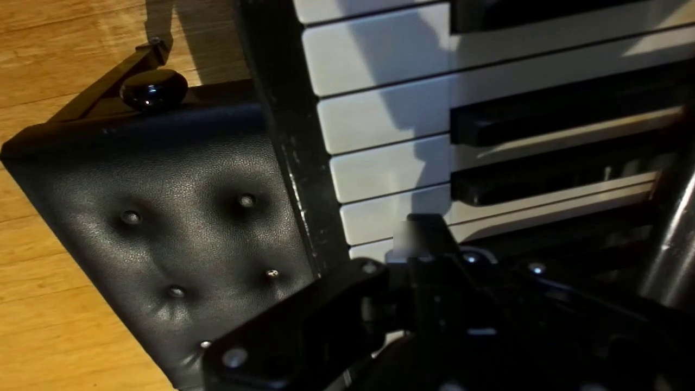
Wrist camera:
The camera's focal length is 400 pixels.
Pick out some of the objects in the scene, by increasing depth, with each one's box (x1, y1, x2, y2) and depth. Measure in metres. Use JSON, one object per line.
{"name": "piano keyboard", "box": [294, 0, 695, 260], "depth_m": 0.143}
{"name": "black leather piano bench", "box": [2, 42, 315, 390], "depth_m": 0.484}

